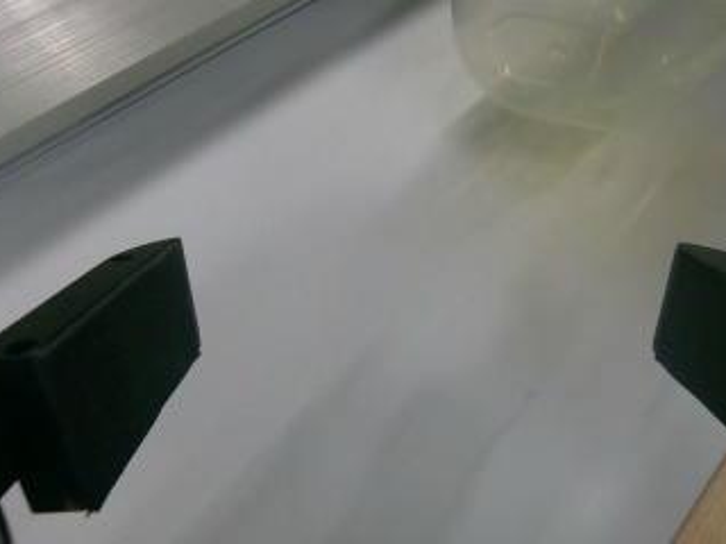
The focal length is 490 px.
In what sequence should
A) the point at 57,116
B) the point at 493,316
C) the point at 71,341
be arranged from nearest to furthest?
the point at 71,341 < the point at 493,316 < the point at 57,116

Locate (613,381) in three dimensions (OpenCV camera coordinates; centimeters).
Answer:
(7.0, 3.1, 13.3)

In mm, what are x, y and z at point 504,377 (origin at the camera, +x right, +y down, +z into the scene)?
(40, 30, 137)

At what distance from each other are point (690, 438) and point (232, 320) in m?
0.132

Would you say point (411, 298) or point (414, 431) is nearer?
point (414, 431)

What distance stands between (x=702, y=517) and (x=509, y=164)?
0.406 ft

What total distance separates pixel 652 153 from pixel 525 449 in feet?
0.411

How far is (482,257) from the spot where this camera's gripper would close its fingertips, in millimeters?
54

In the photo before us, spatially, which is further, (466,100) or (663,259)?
(466,100)

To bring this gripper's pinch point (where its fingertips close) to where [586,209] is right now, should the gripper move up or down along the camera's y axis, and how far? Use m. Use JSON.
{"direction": "up", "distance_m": 0.024}

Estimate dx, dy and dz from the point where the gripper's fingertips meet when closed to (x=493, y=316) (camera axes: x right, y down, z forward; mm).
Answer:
(23, 11, 36)

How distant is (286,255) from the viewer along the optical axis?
16.5 centimetres

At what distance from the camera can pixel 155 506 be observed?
0.126m

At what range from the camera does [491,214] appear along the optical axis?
168 millimetres

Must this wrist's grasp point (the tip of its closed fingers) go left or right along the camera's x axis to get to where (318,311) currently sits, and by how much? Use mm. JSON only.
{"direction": "left", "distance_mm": 30}

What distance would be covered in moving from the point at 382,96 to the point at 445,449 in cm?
14.5

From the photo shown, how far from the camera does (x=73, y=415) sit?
65 mm

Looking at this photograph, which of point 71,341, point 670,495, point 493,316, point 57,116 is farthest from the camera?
point 57,116

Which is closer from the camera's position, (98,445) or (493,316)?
(98,445)

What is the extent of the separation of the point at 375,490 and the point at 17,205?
0.540ft

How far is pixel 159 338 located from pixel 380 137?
5.21 inches

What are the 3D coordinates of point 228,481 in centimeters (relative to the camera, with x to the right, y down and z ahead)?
(-3.4, 5.4, 12.8)

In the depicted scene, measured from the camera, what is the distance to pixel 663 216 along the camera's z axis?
163 mm

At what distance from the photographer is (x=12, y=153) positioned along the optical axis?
19.0 cm

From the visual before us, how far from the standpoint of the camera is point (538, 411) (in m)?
0.131

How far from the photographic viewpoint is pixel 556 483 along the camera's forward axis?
12.0 centimetres

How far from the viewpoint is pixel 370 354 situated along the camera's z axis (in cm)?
14.4
